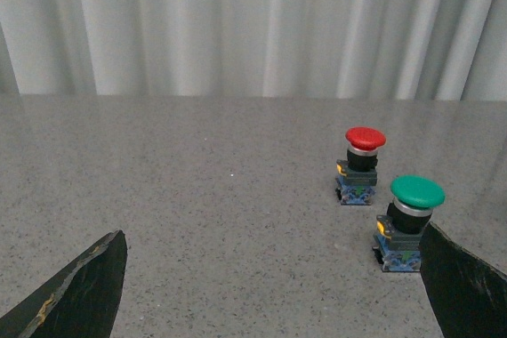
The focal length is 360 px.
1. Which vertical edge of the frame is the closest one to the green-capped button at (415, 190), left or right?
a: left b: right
b
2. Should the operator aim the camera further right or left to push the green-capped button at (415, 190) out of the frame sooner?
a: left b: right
a
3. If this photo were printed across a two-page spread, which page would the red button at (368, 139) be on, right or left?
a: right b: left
a
